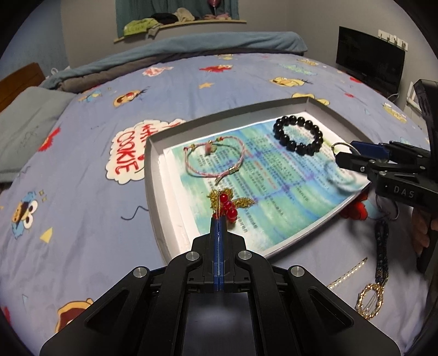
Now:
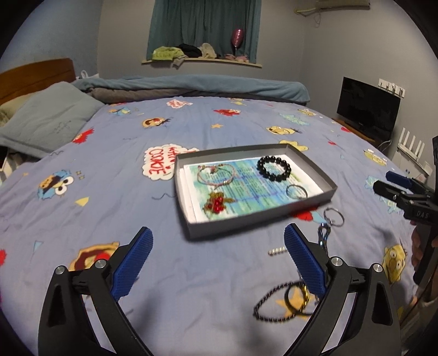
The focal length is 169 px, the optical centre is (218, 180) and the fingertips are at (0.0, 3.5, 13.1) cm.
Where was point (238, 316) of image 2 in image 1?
out of view
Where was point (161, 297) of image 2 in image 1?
out of view
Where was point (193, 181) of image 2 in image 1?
[179, 175]
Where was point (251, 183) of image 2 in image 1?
[273, 163]
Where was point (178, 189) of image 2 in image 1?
[153, 196]
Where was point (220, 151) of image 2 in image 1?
[216, 118]
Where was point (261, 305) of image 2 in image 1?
out of view
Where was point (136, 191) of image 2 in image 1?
[101, 209]
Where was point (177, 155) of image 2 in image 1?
[151, 135]
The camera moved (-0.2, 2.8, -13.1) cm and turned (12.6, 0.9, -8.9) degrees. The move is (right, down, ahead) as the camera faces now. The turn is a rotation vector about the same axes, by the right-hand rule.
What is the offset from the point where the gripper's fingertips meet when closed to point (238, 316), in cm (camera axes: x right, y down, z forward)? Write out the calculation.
Same point in image 1: out of view, so can't triangulate
Estimated depth ≈ 14.0 cm
Right of the camera ≈ 2.1 cm
Down from the camera ≈ 14.9 cm
From the fingertips = (right, down, depth) - fingertips = (2.1, 14.9, 14.0) - (0.0, 3.5, 13.1) = (2.1, 11.4, 0.9) cm
Between the fingers? no
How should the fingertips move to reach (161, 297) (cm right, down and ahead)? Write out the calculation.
Same point in image 1: out of view, so can't triangulate
Estimated depth ≈ 15.0 cm
Right of the camera ≈ -6.5 cm
Down from the camera ≈ 13.2 cm
From the fingertips = (right, down, depth) - fingertips = (-6.5, 13.2, 15.0) - (0.0, 3.5, 13.1) = (-6.5, 9.7, 1.9) cm
Between the fingers? no
